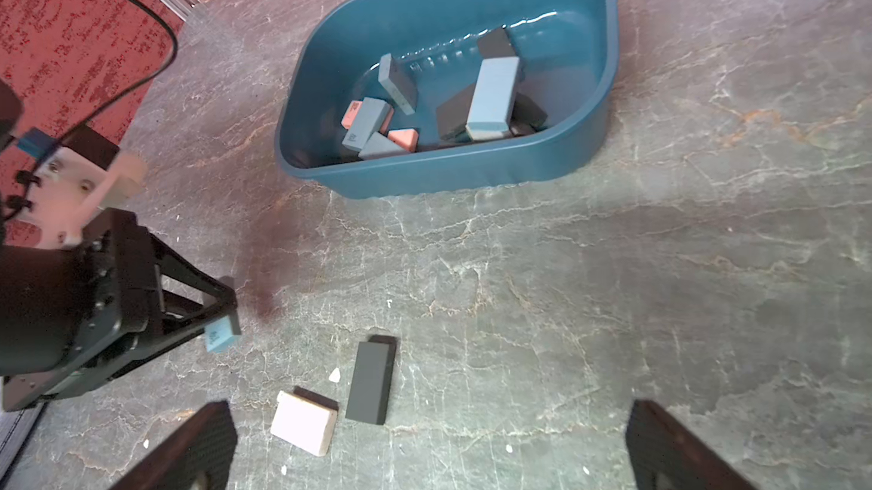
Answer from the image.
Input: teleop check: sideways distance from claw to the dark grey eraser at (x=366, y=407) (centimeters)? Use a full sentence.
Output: Centering the tool tip on the dark grey eraser at (x=366, y=407) calls for a sideways translation of 4.0cm left.
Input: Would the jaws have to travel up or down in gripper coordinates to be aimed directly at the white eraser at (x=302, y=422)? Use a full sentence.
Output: For pointing at the white eraser at (x=302, y=422), the required vertical shift in the gripper frame is down.
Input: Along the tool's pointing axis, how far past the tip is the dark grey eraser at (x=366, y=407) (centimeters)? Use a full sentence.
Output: Measured along the approach axis, the fingertips are short of the dark grey eraser at (x=366, y=407) by 10.7cm.
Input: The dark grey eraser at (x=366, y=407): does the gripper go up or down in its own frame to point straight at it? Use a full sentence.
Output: For pointing at the dark grey eraser at (x=366, y=407), the required vertical shift in the gripper's own frame is down.
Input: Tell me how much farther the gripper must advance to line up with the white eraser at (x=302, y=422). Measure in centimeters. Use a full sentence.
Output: The approach depth from the fingertips to the white eraser at (x=302, y=422) is about 11.2cm.
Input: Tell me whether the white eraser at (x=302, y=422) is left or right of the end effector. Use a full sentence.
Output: The white eraser at (x=302, y=422) is positioned to the gripper's left.
